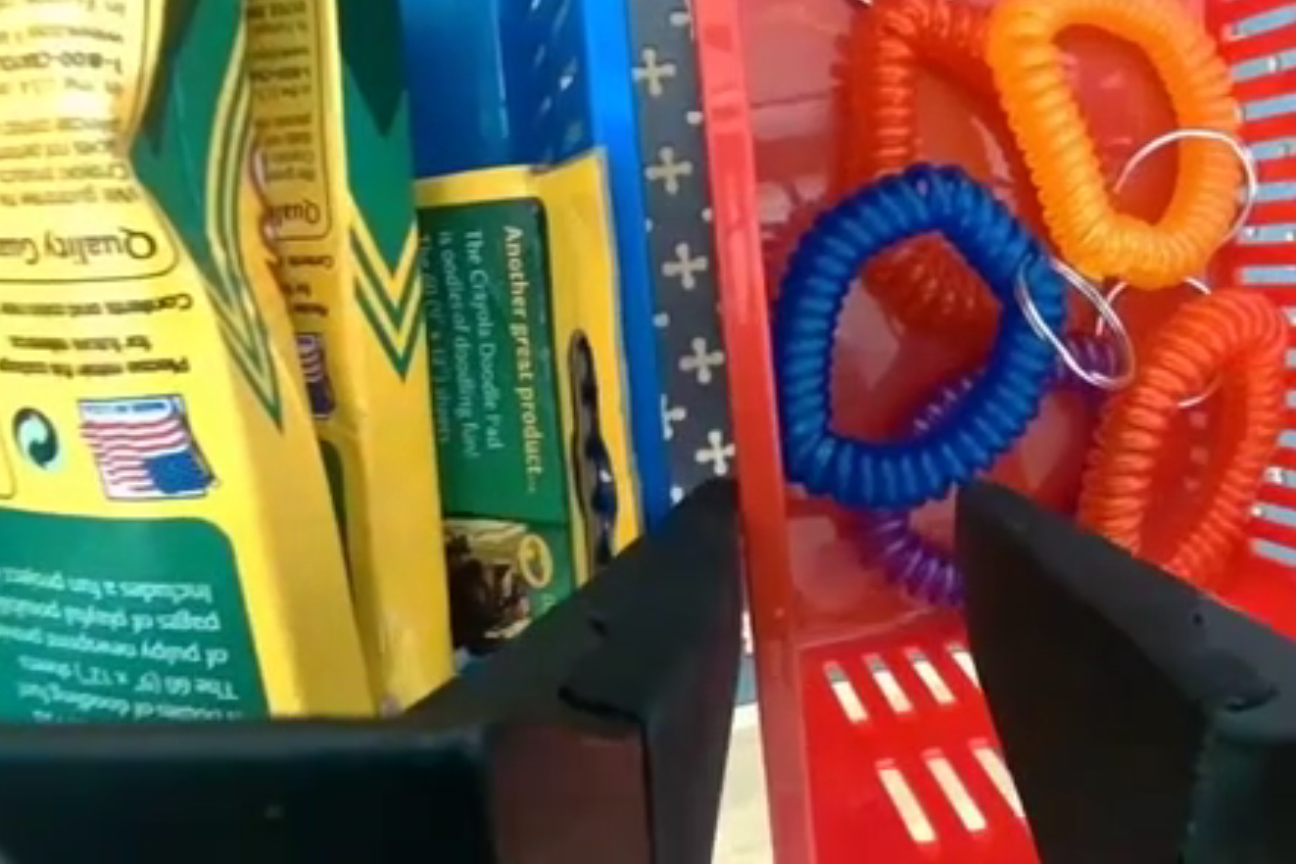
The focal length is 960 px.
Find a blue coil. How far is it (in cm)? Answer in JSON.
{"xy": [883, 477], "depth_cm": 15.4}
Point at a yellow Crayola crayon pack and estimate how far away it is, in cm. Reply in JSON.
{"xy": [80, 556], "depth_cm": 8.6}
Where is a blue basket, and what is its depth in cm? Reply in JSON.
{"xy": [515, 45], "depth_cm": 14.2}
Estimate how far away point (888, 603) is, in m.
0.172
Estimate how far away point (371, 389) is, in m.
0.101
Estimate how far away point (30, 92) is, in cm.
7.8
